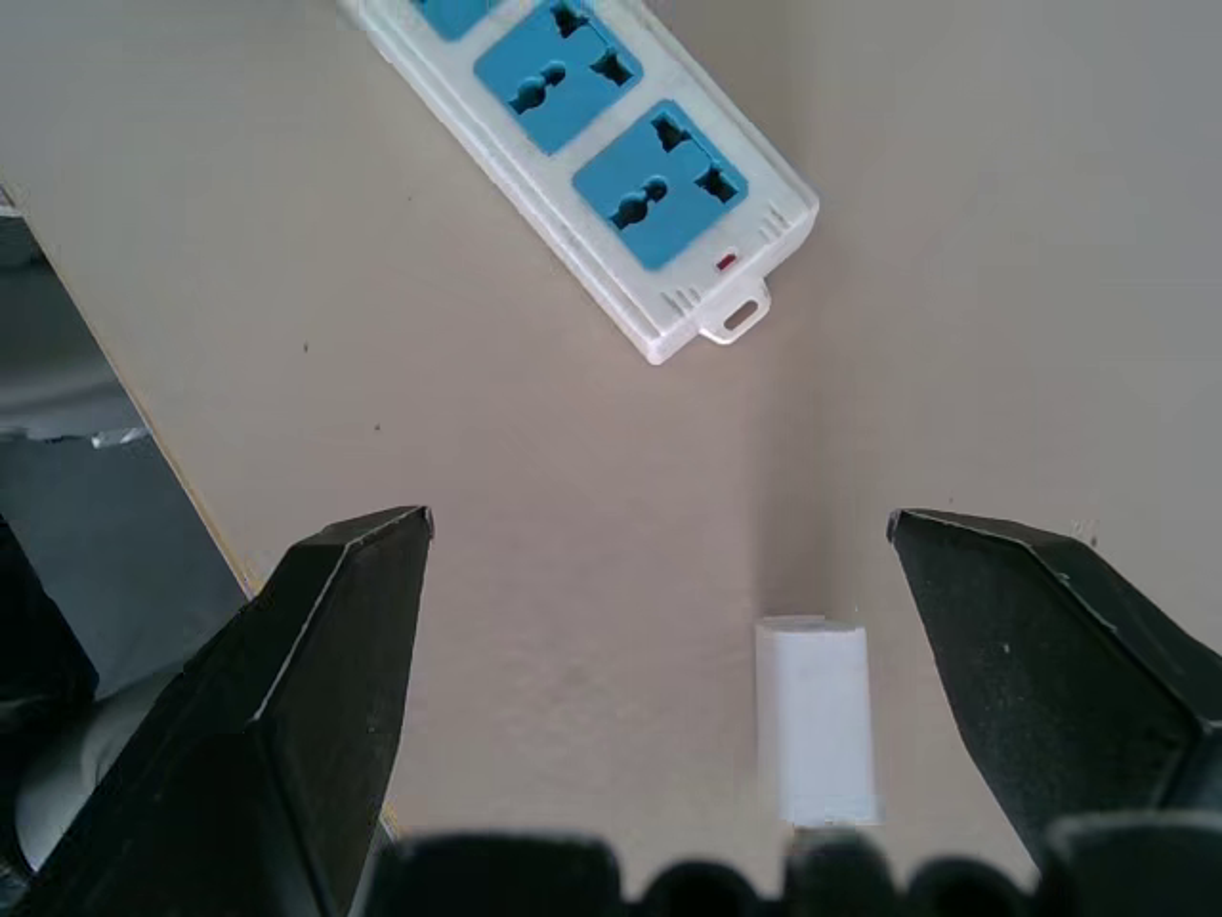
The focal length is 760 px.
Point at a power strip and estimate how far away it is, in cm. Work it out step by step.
Pixel: (579, 104)
Edges: (510, 198), (683, 48)
Span in the image = sqrt((683 - 510)^2 + (198 - 48)^2) = 229 px
Actual span ≈ 6.2 cm
Depth = focal length * actual span / span in the image = 760 * 6.2 / 229 = 20.6 cm
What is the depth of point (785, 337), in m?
0.226
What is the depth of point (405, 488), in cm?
22.2
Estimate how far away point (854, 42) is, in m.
0.239
